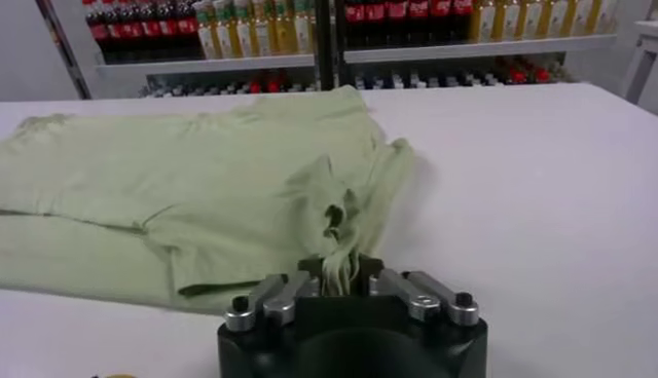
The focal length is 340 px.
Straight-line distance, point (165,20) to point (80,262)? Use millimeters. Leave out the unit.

1262

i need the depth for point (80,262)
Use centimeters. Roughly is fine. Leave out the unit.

27

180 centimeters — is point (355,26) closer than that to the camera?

Yes.

